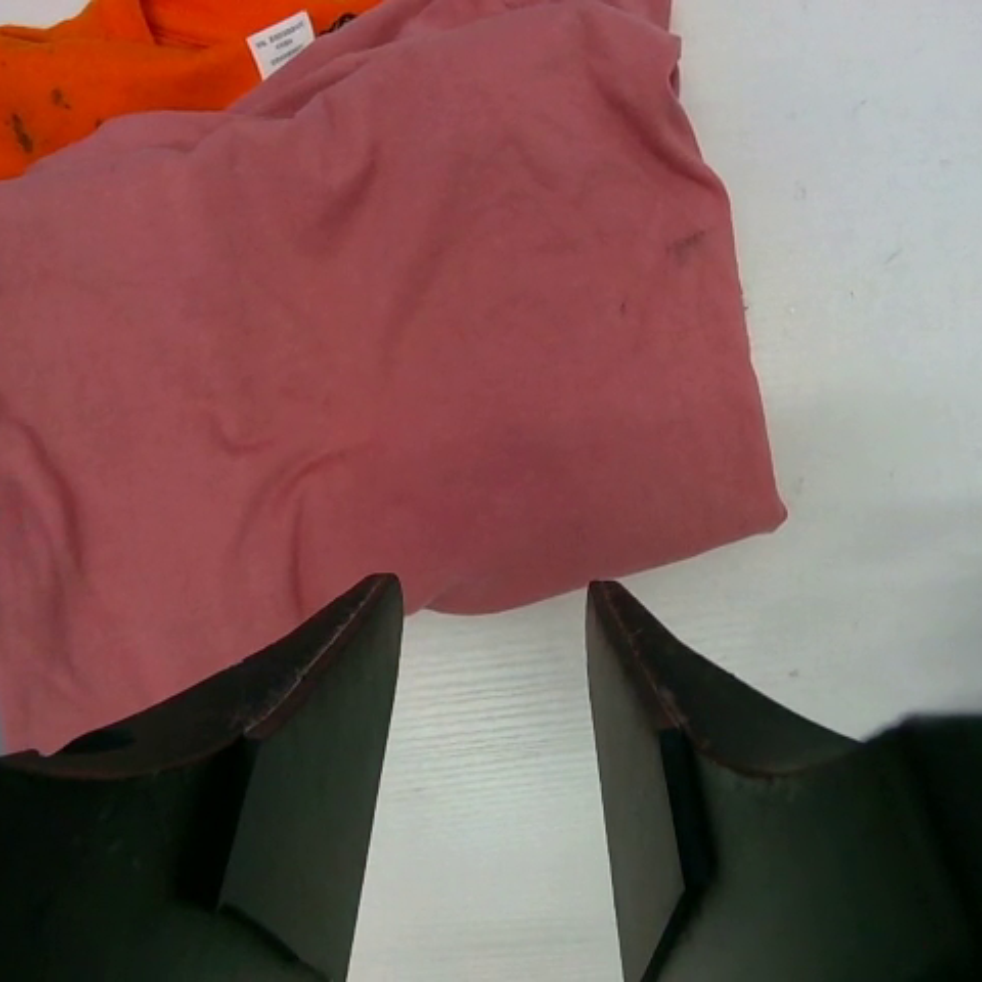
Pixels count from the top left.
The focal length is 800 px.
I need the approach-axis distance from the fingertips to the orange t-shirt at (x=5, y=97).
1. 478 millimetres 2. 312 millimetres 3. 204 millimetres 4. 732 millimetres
3
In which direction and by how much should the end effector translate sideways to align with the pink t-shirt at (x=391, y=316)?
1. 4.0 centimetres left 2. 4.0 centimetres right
1
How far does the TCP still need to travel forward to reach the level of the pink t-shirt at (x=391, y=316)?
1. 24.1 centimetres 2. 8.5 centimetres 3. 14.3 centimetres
3
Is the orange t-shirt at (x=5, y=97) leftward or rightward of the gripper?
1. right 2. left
2
